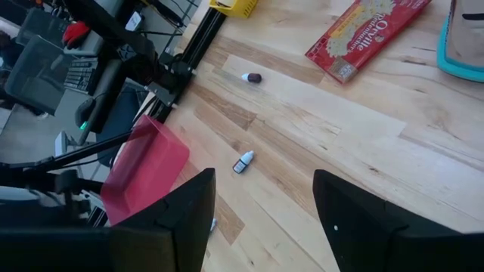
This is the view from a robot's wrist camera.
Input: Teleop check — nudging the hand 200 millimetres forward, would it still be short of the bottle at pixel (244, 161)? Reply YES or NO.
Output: YES
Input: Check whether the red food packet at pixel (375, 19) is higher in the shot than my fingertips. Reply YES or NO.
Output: YES
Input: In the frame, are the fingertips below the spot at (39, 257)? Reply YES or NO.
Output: NO
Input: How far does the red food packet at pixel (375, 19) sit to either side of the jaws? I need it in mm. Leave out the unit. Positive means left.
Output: -191
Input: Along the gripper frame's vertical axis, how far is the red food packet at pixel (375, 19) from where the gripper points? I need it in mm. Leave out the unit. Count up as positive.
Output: 93
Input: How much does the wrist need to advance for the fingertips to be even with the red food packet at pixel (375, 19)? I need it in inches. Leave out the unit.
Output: 12.5
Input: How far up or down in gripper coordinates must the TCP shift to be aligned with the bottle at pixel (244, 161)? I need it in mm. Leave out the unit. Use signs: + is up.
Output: -142
